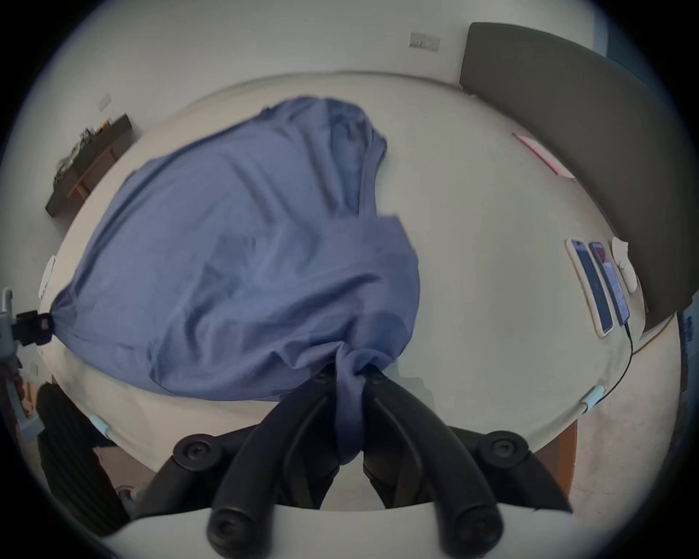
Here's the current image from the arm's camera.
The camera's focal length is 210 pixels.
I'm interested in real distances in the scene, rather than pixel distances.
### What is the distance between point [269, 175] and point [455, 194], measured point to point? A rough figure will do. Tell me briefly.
That's roughly 0.24 meters.

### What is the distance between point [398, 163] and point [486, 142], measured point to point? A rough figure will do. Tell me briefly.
That's roughly 0.28 meters.

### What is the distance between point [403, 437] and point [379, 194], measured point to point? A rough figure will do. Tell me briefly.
That's roughly 0.22 meters.

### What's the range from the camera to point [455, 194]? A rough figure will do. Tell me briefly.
I'd estimate 0.22 meters.

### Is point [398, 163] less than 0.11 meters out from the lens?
no

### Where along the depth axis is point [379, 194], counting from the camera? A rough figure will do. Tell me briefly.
0.22 meters or so.

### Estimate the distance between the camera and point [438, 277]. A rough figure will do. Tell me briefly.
It's about 0.19 meters away.

